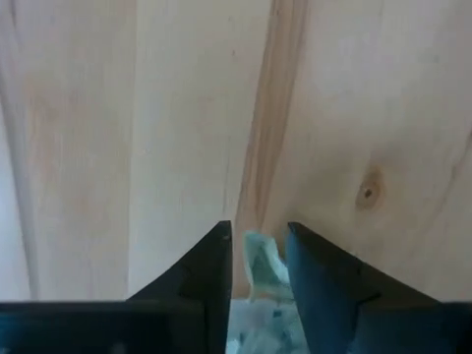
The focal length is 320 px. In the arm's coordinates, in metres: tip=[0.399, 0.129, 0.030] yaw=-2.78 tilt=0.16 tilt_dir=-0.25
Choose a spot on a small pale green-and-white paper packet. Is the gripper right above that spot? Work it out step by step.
Small pale green-and-white paper packet: at (264, 265)
Spot straight below the gripper: (262, 218)
Offset right in the picture ≈ 0.002 m
Offset up in the picture ≈ -0.021 m
Picture right, in the arm's axes = (cos(yaw), sin(yaw)) = (cos(-2.78), sin(-2.78)) = (-0.935, -0.354)
Picture up, in the arm's axes = (-sin(yaw), cos(yaw)) = (0.354, -0.935)
Move = offset right × picture right + offset up × picture up = 0.002 × (-0.935, -0.354) + (-0.021) × (0.354, -0.935) = (-0.009, 0.019) m
New position = tip + move = (0.399, 0.129) + (-0.009, 0.019) = (0.390, 0.148) m
Distance to move = √((-0.009)² + 0.019²) = 0.021 m
Lined up (within 0.02 m)? 0.021 ≥ 0.02, so no
